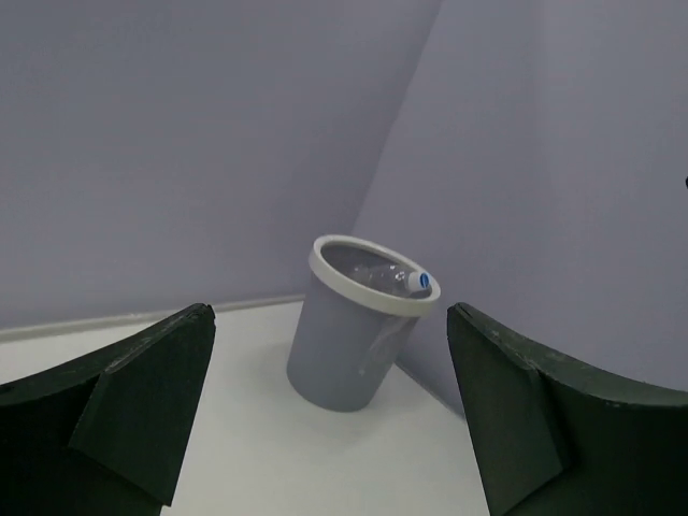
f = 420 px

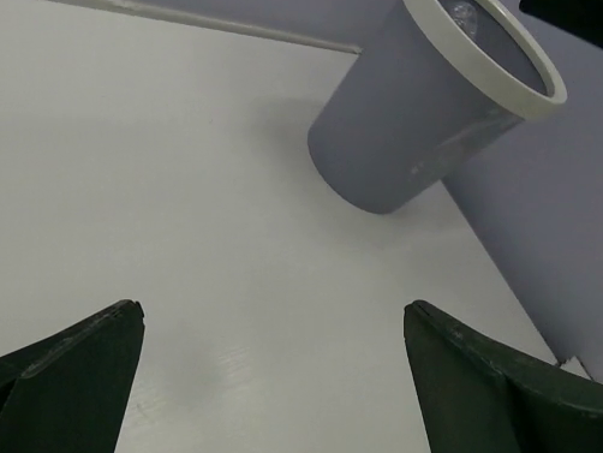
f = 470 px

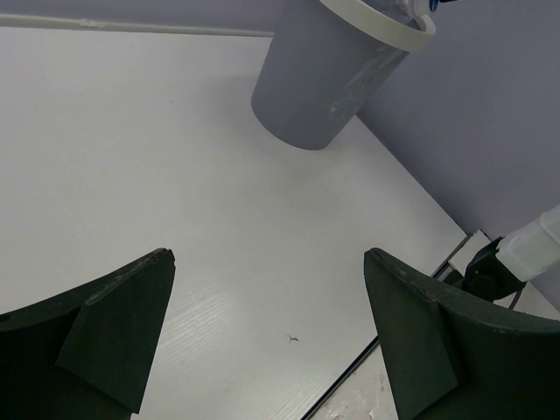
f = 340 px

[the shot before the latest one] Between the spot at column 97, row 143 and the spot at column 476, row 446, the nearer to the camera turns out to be the spot at column 476, row 446.
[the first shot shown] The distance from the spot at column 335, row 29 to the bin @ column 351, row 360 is 0.650 meters.
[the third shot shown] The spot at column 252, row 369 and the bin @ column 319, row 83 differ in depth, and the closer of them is the spot at column 252, row 369.
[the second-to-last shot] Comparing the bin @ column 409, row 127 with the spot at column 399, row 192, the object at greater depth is the spot at column 399, row 192.
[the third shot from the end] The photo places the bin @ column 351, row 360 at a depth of 0.747 meters.
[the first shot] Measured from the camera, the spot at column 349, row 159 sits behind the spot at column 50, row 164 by 0.433 meters.
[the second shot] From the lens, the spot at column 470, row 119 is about 0.554 meters away.
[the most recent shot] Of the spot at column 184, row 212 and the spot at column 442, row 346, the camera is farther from the spot at column 184, row 212.
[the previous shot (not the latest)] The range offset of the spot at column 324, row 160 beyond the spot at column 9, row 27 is 0.169 meters.
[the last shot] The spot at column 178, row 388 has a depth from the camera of 0.345 meters.
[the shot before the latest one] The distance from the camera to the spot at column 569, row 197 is 0.799 meters.
